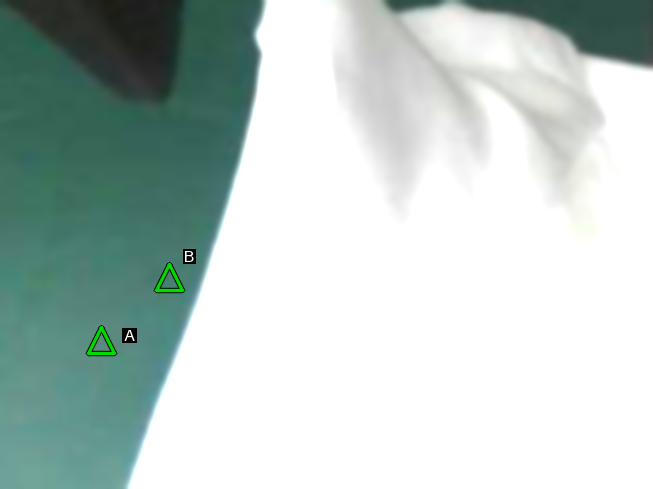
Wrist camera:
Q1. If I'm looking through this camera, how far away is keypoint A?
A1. I'd estimate 19.3 centimetres.

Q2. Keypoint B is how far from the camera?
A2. The camera is 19.7 centimetres from keypoint B.

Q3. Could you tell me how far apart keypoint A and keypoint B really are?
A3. Estimated: 1.7 centimetres.

